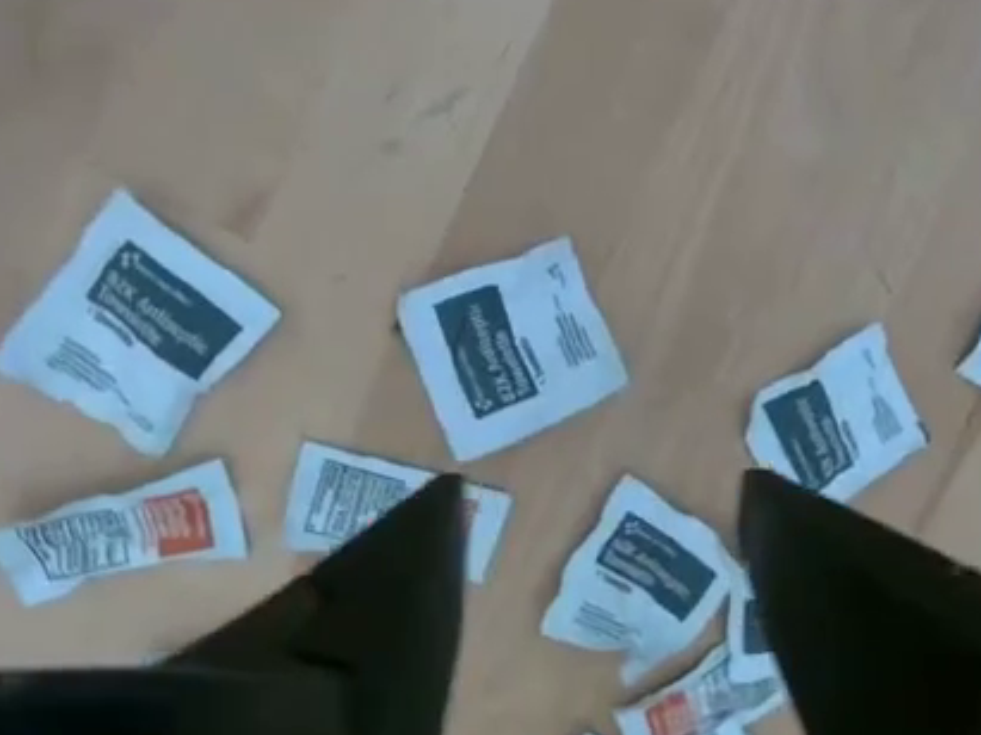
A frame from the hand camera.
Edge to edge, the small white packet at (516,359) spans 2.2 inches.
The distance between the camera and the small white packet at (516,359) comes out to 8.9 inches.
